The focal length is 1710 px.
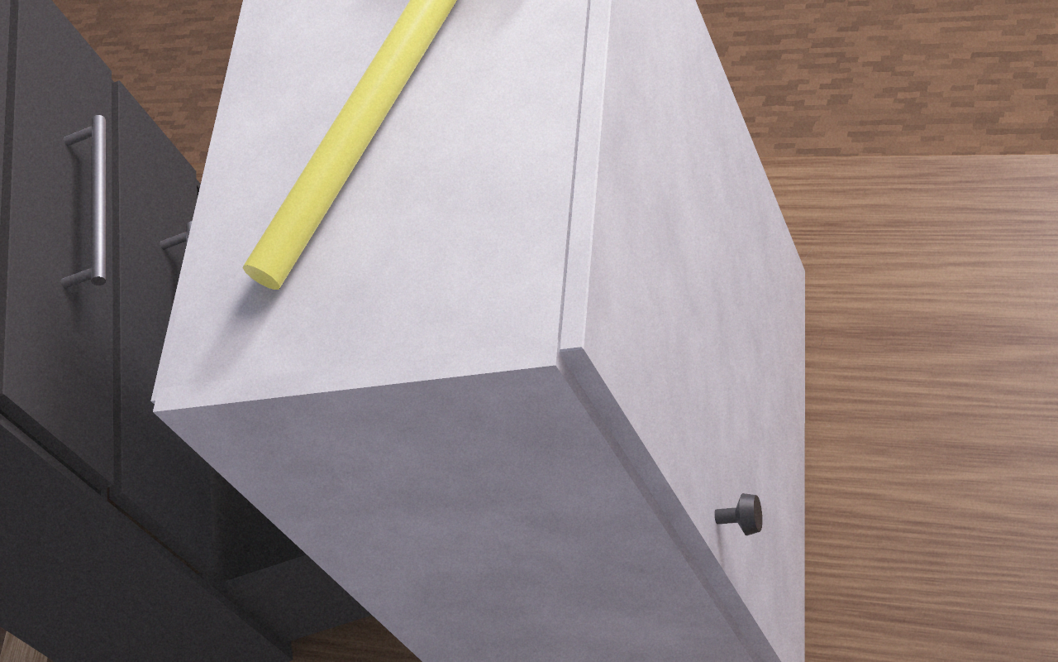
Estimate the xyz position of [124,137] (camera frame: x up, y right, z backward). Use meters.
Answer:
(0.169, -0.354, -1.498)

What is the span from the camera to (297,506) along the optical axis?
1077 mm

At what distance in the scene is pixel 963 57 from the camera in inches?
109.17

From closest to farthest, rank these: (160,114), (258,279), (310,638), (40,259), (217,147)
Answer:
(258,279) → (217,147) → (40,259) → (310,638) → (160,114)

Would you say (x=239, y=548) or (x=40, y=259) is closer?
(x=40, y=259)

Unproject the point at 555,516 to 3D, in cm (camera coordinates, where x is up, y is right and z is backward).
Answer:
(-11.5, 1.6, -105.9)

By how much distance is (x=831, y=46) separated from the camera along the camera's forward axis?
2.883 metres

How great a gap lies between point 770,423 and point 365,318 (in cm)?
45.4

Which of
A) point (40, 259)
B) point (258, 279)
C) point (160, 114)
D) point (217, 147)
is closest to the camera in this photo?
point (258, 279)

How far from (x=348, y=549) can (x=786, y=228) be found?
0.532 metres

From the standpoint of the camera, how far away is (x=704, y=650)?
1.226 m

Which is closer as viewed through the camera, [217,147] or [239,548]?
[217,147]

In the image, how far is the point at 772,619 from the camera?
4.082 feet

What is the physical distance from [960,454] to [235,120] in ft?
2.139

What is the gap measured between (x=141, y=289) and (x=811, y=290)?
22.82 inches

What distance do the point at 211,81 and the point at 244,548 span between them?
1992 millimetres

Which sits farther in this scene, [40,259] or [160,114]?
[160,114]

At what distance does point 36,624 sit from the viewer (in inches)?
54.51

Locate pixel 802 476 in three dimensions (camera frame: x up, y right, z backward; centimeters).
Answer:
(-11.9, 22.5, -140.6)

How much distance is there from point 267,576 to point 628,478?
1.637 feet

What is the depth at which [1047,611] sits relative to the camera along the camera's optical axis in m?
1.288

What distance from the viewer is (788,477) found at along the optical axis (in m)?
1.356

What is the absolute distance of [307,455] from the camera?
3.334ft
